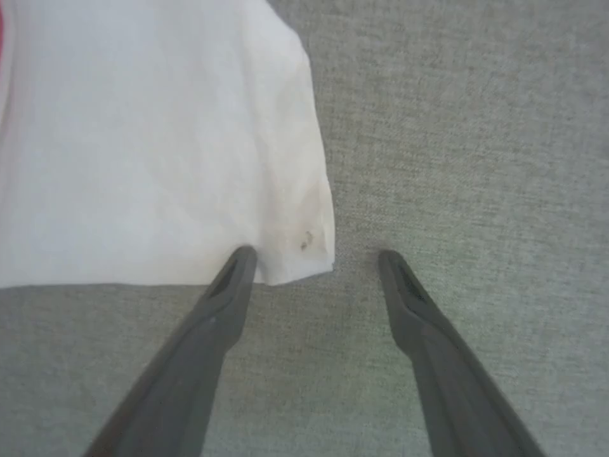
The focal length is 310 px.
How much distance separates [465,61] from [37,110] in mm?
133

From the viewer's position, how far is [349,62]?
92 mm

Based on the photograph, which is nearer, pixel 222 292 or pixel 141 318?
pixel 222 292

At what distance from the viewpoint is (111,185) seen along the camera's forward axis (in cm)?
9.8

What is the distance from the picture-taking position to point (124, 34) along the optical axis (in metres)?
0.093

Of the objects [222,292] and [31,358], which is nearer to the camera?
[222,292]

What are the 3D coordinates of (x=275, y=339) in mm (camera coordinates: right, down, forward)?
(-10, 38, 107)

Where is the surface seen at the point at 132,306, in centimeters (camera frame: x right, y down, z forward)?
(-5.8, 2.7, 10.6)

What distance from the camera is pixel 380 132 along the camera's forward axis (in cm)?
9.4

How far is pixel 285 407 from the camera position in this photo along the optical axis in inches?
4.38

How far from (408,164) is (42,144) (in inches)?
4.53

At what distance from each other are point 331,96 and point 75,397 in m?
0.137

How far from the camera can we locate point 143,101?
0.311ft

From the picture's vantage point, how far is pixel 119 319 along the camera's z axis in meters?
0.107

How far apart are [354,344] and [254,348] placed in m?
0.034

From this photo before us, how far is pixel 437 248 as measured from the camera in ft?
0.319

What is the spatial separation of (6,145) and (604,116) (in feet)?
0.621

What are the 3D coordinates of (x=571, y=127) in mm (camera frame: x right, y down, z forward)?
(82, -31, 94)

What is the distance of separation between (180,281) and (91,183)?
0.137 ft

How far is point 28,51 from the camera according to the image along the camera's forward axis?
0.094 m
